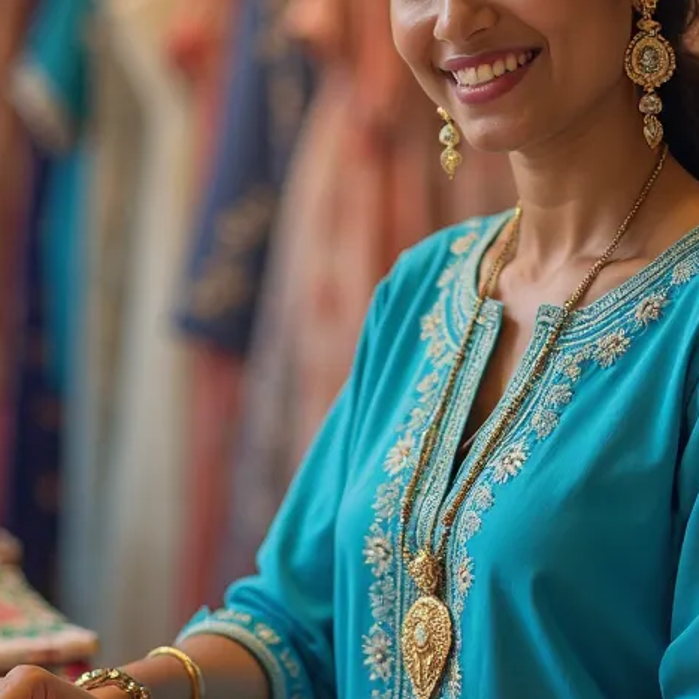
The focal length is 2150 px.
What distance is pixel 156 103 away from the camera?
3.99 m

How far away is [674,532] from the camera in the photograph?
1437 millimetres

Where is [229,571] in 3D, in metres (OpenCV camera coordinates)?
(-0.20, 0.37, 3.66)

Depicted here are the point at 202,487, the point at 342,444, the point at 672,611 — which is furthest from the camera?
the point at 202,487

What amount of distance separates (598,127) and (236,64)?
203 centimetres

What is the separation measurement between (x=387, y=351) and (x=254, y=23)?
6.04 feet

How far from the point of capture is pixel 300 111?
136 inches

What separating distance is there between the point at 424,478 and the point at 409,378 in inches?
5.1

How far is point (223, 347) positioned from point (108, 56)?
850 mm

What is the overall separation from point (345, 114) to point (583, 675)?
194cm

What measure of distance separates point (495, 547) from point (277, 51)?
82.4 inches

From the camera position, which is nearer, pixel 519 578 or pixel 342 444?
pixel 519 578

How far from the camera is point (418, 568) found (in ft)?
5.06

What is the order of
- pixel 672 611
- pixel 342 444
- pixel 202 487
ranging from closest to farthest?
pixel 672 611 < pixel 342 444 < pixel 202 487

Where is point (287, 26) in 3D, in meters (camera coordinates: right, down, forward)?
(-0.10, -0.50, 3.29)

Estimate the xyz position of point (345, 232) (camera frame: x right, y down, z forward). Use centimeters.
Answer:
(-1, -18, 331)

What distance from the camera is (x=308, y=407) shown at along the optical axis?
3400mm

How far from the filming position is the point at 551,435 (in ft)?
4.88

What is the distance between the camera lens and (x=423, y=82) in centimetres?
161

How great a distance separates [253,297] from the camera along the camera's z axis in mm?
3584

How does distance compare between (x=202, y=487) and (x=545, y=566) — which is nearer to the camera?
(x=545, y=566)

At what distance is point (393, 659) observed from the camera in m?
1.58
